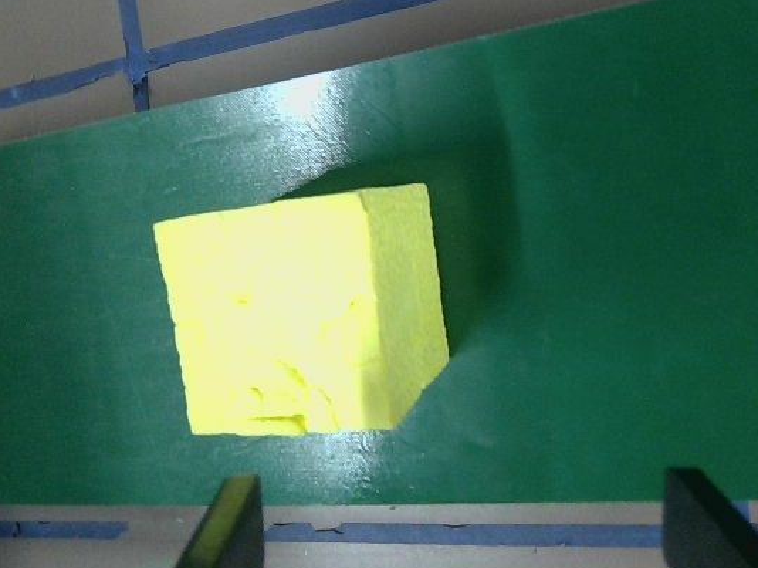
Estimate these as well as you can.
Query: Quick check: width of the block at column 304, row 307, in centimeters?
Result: 8.0 cm
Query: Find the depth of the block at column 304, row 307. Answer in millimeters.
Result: 162 mm
